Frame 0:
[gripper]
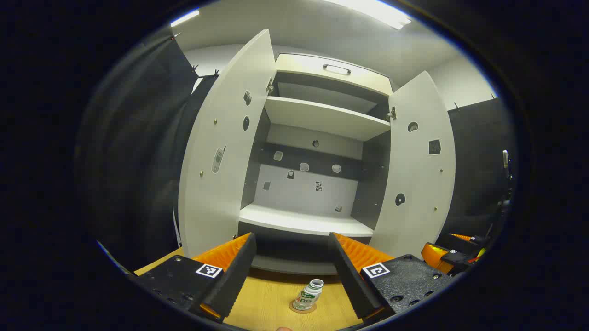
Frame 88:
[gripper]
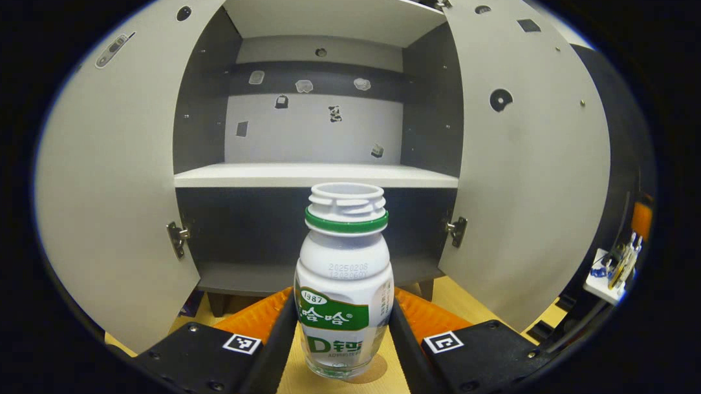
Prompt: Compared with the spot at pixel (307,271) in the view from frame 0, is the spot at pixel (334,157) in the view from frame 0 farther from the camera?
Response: Yes.

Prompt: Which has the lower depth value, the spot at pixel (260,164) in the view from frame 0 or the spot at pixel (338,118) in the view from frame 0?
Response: The spot at pixel (338,118) in the view from frame 0.

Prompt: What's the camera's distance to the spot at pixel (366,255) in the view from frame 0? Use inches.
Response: 3.5 in.

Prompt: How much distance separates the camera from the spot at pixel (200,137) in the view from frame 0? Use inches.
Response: 7.0 in.

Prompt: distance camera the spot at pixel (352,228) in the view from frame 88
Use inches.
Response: 3.2 in.

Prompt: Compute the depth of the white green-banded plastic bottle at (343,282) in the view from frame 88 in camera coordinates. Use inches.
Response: 3.3 in.

